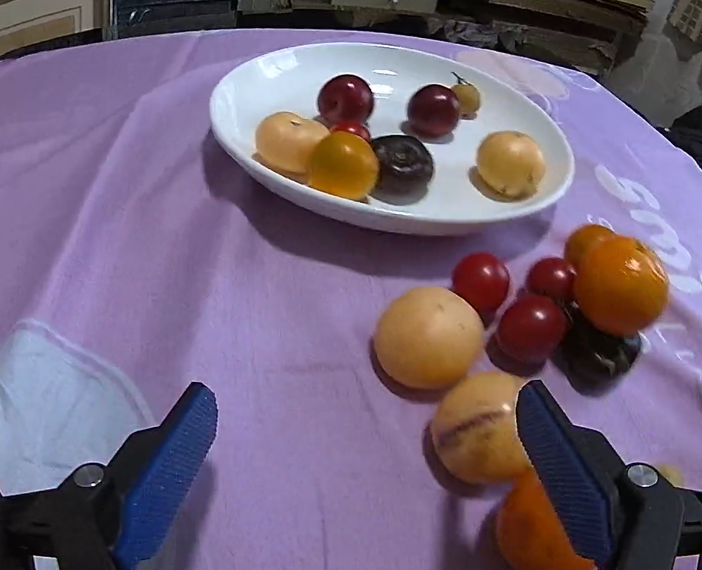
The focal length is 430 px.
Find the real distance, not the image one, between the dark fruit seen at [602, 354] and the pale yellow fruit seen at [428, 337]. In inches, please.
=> 3.5 inches
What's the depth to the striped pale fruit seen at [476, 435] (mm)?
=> 139 millimetres
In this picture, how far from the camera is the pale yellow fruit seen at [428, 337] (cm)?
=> 16.6 centimetres
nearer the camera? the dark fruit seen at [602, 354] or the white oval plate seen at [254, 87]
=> the dark fruit
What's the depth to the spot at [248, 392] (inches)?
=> 6.8 inches
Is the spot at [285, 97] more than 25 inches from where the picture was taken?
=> nope
